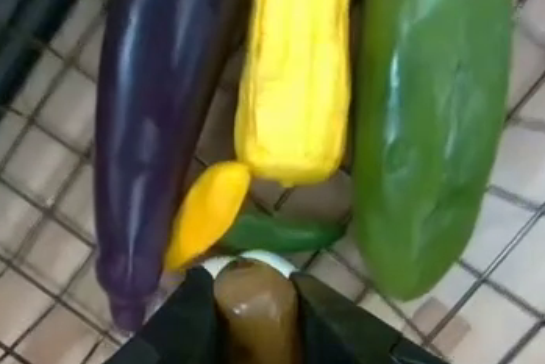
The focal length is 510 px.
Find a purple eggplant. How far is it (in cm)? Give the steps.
Position in the image: (158, 91)
Edges: (96, 97), (200, 131)
Span in the image = sqrt((200 - 96)^2 + (131 - 97)^2) = 109 px
Actual span: about 3.6 cm
Distance from the camera = focal length * actual span / span in the image = 510 * 3.6 / 109 = 16.8 cm
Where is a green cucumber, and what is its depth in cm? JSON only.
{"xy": [431, 91], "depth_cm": 15.1}
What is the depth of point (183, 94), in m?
0.163
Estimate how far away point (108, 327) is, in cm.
21.8
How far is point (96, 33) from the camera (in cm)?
19.8
